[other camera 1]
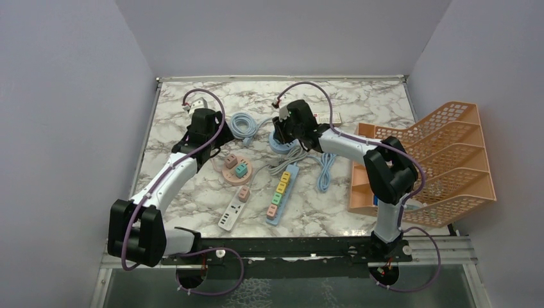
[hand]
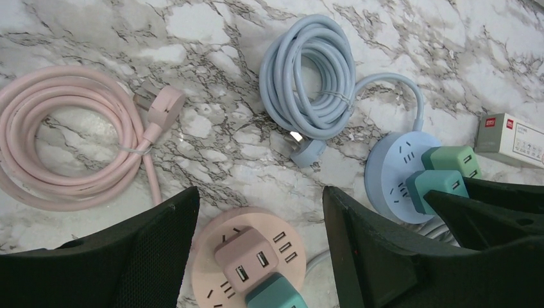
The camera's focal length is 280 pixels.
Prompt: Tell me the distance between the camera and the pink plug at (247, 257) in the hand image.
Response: 20.4 centimetres.

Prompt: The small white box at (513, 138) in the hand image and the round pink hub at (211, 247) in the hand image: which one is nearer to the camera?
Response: The round pink hub.

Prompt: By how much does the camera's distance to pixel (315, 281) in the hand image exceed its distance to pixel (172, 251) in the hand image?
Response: 20.0 centimetres.

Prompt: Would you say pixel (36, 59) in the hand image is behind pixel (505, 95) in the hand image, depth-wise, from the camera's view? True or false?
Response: False.

